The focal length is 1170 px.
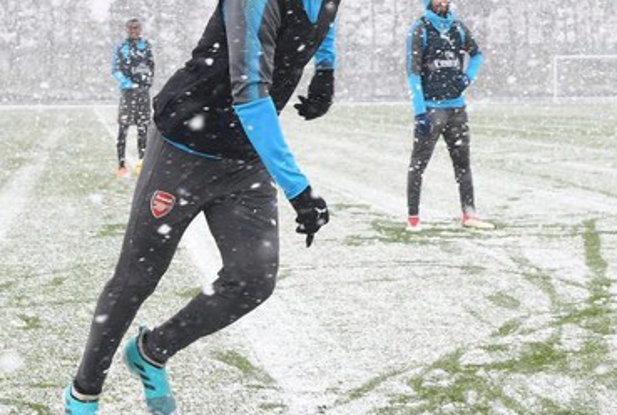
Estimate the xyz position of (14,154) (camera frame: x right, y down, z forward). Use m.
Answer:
(-4.76, -0.85, 19.10)

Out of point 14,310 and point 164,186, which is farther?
point 14,310

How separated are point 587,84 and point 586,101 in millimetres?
6980

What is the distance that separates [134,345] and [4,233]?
220 inches

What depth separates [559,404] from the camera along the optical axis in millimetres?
4300

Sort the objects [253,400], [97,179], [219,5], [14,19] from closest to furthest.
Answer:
[219,5], [253,400], [97,179], [14,19]

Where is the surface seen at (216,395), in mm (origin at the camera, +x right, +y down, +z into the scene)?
(-354, 725, 4544)

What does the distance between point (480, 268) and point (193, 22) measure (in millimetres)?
68558

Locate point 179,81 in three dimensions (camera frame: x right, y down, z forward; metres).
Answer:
(-0.41, -0.41, 3.79)

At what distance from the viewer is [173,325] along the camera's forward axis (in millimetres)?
3948

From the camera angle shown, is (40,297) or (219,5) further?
(40,297)

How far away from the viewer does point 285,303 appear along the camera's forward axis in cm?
639

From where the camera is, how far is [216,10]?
3.68 meters

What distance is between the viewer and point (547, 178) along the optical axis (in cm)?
1370

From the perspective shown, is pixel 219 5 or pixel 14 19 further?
pixel 14 19

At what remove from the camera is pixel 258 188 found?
3899 mm

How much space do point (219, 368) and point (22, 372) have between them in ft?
2.67

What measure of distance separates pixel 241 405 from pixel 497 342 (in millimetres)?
1451

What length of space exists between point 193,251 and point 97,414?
409 centimetres

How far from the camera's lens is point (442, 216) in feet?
32.9

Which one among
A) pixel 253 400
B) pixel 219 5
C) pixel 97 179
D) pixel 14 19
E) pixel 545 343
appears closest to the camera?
pixel 219 5

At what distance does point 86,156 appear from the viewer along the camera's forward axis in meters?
18.5

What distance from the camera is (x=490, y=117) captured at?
109 feet
